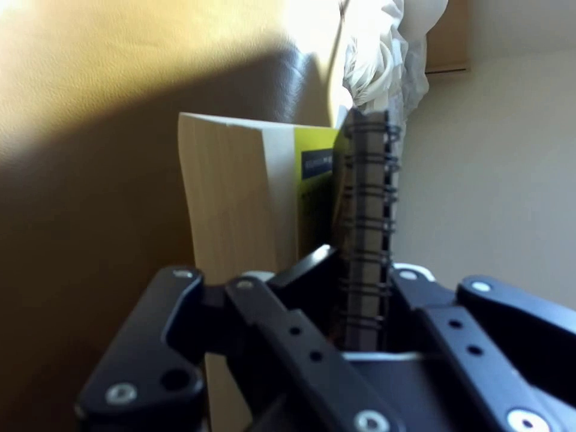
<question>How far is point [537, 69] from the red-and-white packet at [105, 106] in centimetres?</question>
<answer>I can't see the red-and-white packet here.</answer>
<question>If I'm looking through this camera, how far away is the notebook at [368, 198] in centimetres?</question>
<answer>12.7 cm.</answer>
